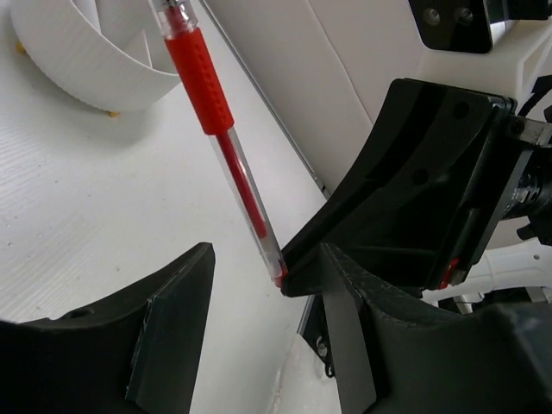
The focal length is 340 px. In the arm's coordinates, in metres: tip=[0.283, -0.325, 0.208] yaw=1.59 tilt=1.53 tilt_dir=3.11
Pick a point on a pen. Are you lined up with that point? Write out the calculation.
Pen: pixel (177, 21)
Spot straight below the gripper: (265, 248)
Error right in the image ~ -0.082 m
Error up in the image ~ 0.017 m
Image right, in the arm's axes = (cos(yaw), sin(yaw)) = (cos(1.59), sin(1.59)) = (-0.019, 1.000)
Image up, in the arm's axes = (-sin(yaw), cos(yaw)) = (-1.000, -0.019)
Move = error right * image right + error up * image up = -0.082 * (-0.019, 1.000) + 0.017 * (-1.000, -0.019) = (-0.015, -0.082) m
New position = tip + move = (0.283, -0.325) + (-0.015, -0.082) = (0.268, -0.407) m
Distance to move = sqrt((-0.015)**2 + (-0.082)**2) = 0.083 m
Lined up (within 0.02 m)? 0.083 >= 0.02, so no
